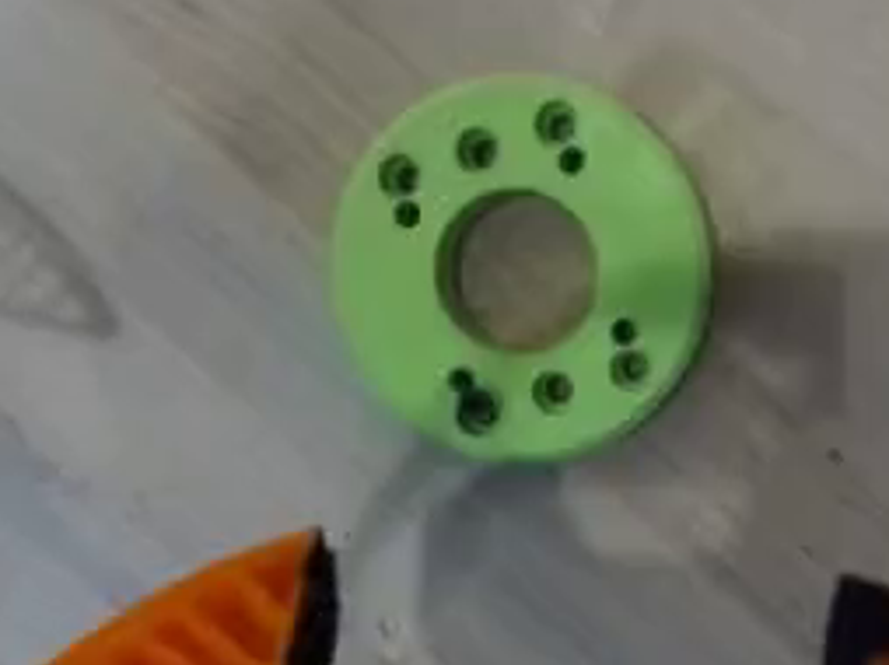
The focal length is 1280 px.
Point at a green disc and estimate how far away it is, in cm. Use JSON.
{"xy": [512, 138], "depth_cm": 28.7}
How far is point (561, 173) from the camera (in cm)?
28.7
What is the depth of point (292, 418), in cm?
32.5
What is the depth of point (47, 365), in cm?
33.0
